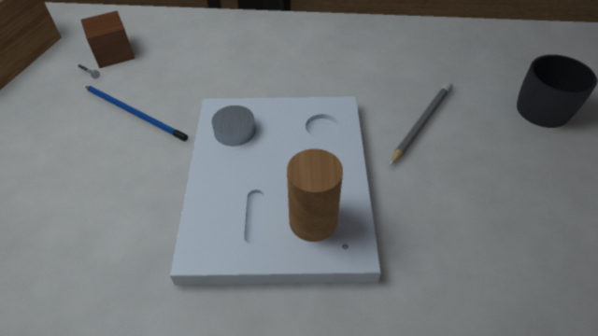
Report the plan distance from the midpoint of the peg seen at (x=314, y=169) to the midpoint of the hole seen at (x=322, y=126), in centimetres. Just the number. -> 11
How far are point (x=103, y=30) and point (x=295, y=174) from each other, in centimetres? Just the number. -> 32
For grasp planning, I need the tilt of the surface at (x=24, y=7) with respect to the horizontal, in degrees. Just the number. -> 90
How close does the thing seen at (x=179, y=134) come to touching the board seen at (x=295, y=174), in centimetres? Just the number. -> 1
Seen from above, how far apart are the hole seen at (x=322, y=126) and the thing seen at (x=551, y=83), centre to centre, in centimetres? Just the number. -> 23
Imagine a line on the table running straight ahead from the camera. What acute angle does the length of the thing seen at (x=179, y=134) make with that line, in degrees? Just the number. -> 57
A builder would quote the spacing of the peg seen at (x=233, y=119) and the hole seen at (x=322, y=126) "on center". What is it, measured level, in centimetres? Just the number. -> 8
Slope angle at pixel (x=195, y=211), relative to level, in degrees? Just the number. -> 0
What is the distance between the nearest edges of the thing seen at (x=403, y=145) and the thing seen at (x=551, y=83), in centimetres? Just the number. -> 7
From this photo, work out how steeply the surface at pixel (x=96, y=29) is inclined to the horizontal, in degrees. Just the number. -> 0
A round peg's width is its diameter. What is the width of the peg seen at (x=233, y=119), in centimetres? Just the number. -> 4
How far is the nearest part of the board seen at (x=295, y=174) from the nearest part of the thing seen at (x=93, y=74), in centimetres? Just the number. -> 14
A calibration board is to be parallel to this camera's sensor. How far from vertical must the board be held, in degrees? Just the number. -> 50
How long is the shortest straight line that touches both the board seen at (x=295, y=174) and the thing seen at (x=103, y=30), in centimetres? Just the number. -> 13
